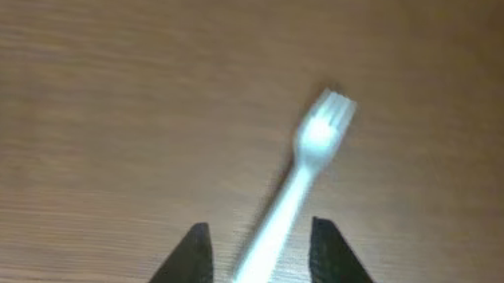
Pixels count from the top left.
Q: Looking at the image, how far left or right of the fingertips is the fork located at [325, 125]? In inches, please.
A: With respect to the gripper tips, the lateral displacement of the fork located at [325, 125] is 2.0 inches to the right.
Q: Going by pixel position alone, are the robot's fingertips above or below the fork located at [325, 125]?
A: In the frame, the robot's fingertips are below the fork located at [325, 125].
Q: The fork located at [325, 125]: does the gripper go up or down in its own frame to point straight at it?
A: In the gripper frame, pointing straight at the fork located at [325, 125] requires the gripper to move down.
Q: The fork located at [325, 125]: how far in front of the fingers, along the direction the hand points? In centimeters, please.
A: The approach-axis offset between the TCP and the fork located at [325, 125] is 19.9 centimeters.
